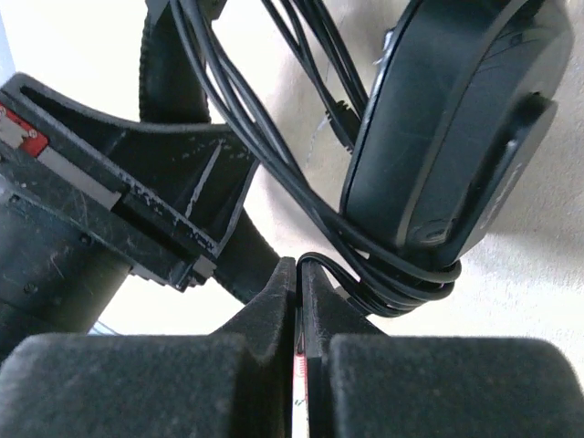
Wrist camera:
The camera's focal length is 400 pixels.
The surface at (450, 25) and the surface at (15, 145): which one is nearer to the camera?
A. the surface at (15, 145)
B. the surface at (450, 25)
B

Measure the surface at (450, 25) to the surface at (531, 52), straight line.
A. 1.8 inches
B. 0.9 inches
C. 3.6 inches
B

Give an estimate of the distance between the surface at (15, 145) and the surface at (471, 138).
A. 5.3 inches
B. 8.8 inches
A

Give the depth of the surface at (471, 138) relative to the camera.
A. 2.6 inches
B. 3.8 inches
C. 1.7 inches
B

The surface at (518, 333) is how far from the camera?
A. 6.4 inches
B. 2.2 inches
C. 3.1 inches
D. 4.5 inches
A

